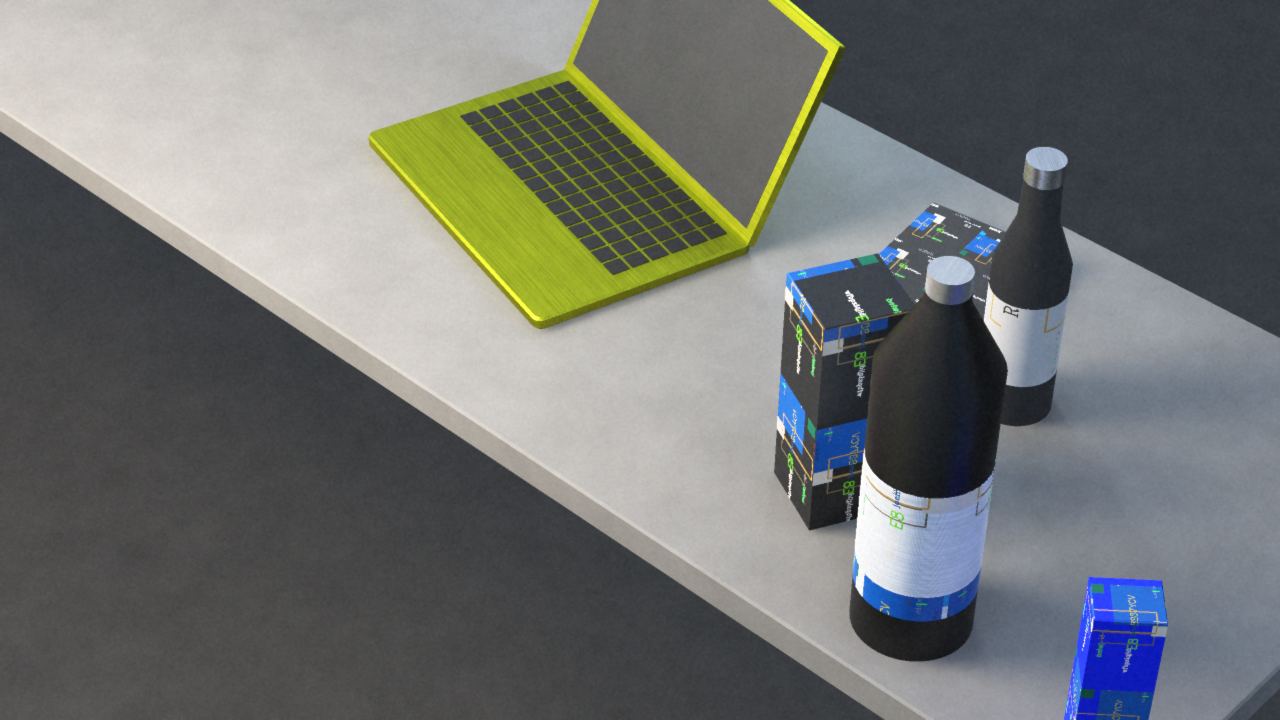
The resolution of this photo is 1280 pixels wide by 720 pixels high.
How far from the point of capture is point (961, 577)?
5.774 ft

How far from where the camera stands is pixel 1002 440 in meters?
1.981

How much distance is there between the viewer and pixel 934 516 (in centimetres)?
171.3

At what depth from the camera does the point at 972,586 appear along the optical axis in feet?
5.838

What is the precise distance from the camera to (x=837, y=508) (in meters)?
1.896

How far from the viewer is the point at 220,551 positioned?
2817 millimetres

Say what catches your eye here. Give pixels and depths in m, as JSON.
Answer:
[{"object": "laptop", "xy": [623, 151], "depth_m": 2.244}, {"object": "bottle", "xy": [1031, 290], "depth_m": 1.909}]

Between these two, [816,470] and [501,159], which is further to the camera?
[501,159]

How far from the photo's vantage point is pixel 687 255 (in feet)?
7.001

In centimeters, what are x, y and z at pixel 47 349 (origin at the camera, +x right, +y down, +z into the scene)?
(-70.4, -1.2, 307.6)

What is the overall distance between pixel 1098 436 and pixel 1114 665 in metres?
0.385

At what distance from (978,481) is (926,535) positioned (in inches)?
2.04

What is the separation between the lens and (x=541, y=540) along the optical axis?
283.7cm

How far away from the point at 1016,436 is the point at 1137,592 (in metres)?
0.372

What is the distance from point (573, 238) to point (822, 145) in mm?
266

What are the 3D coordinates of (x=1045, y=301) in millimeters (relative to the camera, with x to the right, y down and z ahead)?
(300, -43, 1916)

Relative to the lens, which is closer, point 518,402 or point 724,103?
point 518,402
